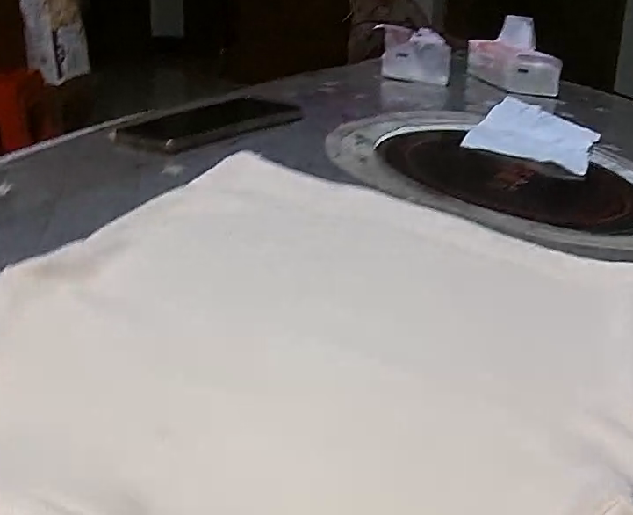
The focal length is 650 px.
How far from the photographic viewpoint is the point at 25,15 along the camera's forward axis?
6.737ft

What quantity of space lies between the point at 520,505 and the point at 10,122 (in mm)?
1984

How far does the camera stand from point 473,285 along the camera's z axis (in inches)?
12.26

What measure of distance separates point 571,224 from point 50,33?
209.2 centimetres

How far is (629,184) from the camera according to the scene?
0.54m

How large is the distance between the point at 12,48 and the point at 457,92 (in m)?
1.92

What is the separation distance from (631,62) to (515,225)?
15.314 feet

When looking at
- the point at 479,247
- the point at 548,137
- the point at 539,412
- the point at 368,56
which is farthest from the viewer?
the point at 368,56

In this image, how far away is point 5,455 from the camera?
0.19m

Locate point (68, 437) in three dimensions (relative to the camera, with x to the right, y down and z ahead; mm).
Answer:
(-81, 57, 196)

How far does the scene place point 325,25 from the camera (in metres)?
4.10

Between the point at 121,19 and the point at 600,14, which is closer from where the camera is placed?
the point at 600,14

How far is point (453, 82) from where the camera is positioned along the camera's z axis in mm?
841

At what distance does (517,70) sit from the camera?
0.82m

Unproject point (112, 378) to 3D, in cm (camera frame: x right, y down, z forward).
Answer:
(-7.5, 4.3, 22.8)

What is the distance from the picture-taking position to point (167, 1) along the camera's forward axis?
15.662ft

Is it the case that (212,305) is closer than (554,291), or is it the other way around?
(212,305)

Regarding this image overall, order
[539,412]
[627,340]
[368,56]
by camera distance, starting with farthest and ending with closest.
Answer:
1. [368,56]
2. [627,340]
3. [539,412]

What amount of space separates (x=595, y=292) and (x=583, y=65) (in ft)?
15.61

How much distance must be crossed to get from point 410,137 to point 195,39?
178.97 inches

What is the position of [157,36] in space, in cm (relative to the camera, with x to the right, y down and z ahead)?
(-119.0, -179.5, 487.7)

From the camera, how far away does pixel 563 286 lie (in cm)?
31.8

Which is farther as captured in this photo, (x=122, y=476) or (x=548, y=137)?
(x=548, y=137)
